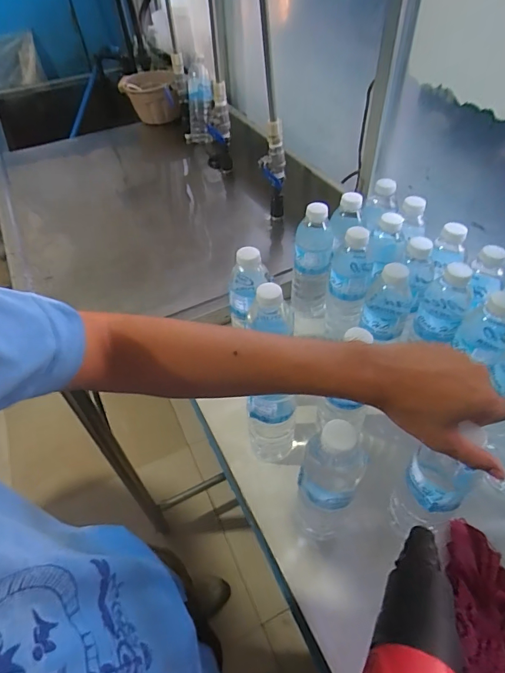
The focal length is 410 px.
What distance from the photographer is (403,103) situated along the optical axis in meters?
0.636

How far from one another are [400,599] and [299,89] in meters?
0.969

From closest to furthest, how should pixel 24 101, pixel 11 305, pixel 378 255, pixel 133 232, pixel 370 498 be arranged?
1. pixel 11 305
2. pixel 370 498
3. pixel 378 255
4. pixel 133 232
5. pixel 24 101

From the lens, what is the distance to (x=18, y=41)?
65.49 inches

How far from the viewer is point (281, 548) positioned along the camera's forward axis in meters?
0.499

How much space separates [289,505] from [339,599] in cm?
11.4

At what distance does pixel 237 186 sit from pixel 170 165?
0.344 metres

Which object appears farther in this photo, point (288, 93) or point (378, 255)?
point (288, 93)

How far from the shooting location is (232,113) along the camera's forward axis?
1.060m

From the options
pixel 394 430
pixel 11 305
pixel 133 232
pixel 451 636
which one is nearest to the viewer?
pixel 11 305

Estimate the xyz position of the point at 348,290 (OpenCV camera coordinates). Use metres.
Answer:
(0.144, -0.070, 0.616)

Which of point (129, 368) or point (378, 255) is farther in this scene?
point (378, 255)

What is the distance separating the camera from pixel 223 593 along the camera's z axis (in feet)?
4.183

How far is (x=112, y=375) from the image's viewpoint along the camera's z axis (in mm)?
345

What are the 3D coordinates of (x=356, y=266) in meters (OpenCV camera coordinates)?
(0.171, -0.116, 0.675)

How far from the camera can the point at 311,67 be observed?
2.884 feet

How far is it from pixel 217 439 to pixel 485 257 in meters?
0.437

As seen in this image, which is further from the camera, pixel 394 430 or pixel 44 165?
pixel 44 165

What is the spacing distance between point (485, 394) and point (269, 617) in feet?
3.972

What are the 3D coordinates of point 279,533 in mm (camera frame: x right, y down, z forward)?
(34, 245, 509)

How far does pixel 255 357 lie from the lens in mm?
342

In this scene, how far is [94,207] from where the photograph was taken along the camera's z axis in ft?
3.985

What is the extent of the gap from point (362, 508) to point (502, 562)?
0.164 metres
